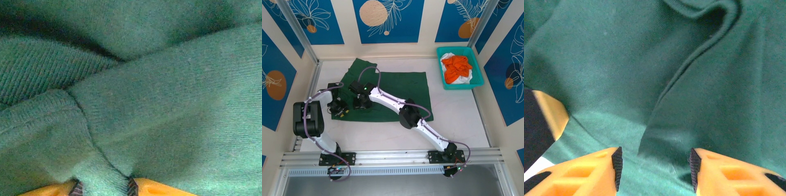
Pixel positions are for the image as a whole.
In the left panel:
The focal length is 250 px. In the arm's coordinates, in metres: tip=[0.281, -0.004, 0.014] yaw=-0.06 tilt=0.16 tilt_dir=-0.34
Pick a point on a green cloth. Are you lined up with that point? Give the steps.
Green cloth: pixel (180, 104)
Where the gripper would land: (101, 190)
Error right in the picture ~ 0.021 m
Error up in the picture ~ 0.040 m
Picture right, in the arm's axes = (cos(yaw), sin(yaw)) = (cos(-0.06), sin(-0.06)) = (0.998, -0.060)
Picture up, in the arm's axes = (-sin(yaw), cos(yaw)) = (0.060, 0.998)
Move = error right * picture right + error up * picture up = 0.021 * (0.998, -0.060) + 0.040 * (0.060, 0.998) = (0.023, 0.039) m
Target = tip + move = (0.281, -0.004) + (0.023, 0.039) = (0.304, 0.035) m
Length of the move = sqrt(0.023**2 + 0.039**2) = 0.045 m
Lined up (within 0.02 m)? 0.045 >= 0.02, so no
